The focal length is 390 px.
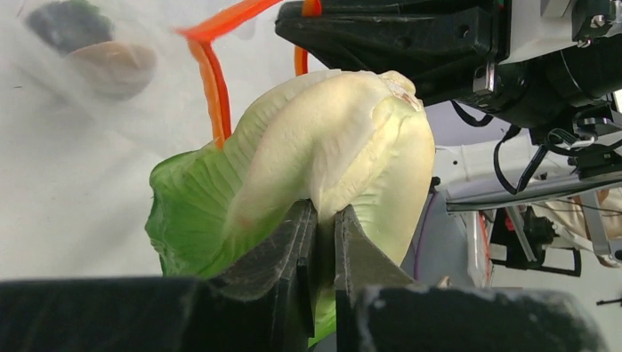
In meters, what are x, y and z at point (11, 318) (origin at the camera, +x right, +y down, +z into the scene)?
(-0.025, 0.012, 0.034)

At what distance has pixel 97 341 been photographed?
3.2 centimetres

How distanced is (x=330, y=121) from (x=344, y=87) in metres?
0.014

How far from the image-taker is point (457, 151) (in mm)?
558

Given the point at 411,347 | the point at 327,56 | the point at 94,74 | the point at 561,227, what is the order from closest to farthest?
the point at 411,347
the point at 327,56
the point at 94,74
the point at 561,227

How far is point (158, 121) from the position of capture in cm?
43.3

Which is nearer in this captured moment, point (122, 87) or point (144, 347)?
point (144, 347)

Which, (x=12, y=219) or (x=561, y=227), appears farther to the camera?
(x=561, y=227)

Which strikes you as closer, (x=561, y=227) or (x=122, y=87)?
(x=122, y=87)

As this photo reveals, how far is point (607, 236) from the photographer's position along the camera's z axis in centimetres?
79.6

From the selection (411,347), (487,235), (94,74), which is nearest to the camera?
(411,347)

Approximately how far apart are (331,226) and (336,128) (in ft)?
0.132

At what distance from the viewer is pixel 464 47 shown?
7.51 inches

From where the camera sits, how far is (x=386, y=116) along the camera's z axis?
5.41 inches

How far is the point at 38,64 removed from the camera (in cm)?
37.2

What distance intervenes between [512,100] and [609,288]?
288.6cm

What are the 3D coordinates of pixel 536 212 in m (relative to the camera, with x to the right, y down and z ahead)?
(0.881, 0.142, 1.443)

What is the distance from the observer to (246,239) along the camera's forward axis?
0.148 m

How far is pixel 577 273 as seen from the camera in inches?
68.72

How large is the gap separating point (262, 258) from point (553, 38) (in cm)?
18.2

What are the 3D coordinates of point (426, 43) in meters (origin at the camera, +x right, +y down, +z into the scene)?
(0.063, -0.073, 0.204)

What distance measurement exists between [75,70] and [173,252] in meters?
0.315

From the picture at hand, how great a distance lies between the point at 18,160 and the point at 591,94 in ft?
1.464
